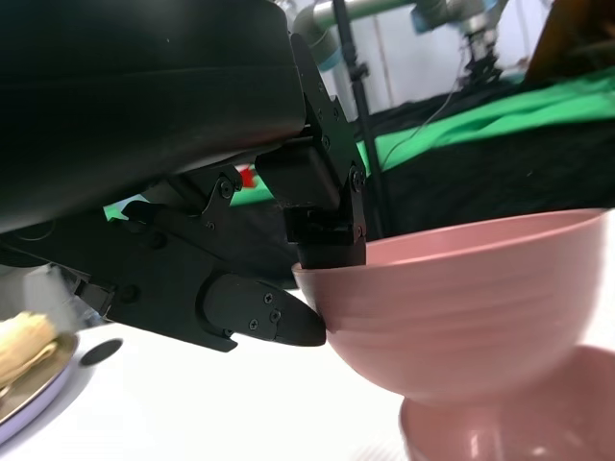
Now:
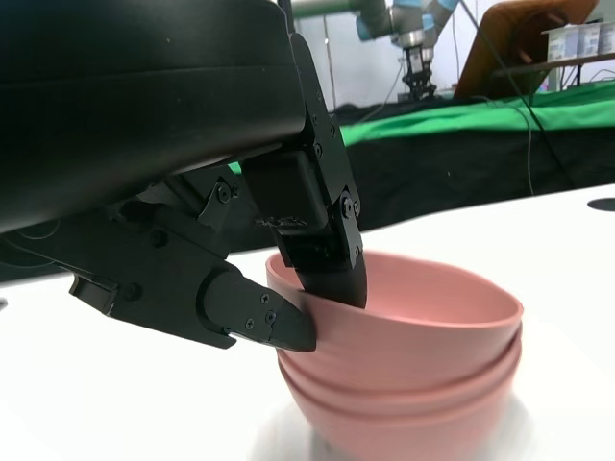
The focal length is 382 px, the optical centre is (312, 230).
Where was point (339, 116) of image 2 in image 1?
[402, 118]
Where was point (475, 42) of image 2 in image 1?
[548, 19]
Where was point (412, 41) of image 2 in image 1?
[474, 26]
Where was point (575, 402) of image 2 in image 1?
out of view
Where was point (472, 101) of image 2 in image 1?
[547, 84]
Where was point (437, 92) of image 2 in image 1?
[503, 75]
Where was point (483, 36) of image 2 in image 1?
[558, 10]
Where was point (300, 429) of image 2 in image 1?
out of view
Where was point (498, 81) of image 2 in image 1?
[578, 58]
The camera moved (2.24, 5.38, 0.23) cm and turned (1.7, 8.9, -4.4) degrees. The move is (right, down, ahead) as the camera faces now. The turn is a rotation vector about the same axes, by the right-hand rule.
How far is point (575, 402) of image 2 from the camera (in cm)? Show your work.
Same point in image 1: out of view, so can't triangulate
Depth by eye ≈ 20.0 cm
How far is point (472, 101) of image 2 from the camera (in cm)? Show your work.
Same point in image 1: (547, 84)
Lens distortion: small
Corrected for the turn = (547, 84) rotated by (-1.7, -8.9, 4.4) degrees = (479, 122)
Shift in y = 122 - 101 = 21 px
Pixels from centre = 122 - 230 = -108 px
Depth = (focal length × move down - pixels from centre × move ahead) / shift = (382 × 5.38 - (-108) × 0.23) / 21 = (2055.16 - (-24.84)) / 21 = 2080 / 21 = 99.0 cm
